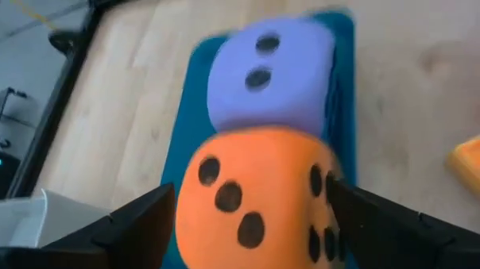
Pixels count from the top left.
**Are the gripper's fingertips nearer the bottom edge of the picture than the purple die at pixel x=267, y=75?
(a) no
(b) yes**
b

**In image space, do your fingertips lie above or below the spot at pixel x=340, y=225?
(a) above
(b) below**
a

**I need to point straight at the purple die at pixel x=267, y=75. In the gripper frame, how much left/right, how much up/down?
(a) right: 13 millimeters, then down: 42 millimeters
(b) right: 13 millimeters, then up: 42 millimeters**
b

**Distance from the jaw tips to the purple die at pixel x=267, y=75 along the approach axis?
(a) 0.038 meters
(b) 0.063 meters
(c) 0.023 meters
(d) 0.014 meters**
b

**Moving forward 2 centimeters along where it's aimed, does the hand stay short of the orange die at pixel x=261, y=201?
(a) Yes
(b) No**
b

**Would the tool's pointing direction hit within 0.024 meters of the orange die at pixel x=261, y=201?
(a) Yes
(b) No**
a

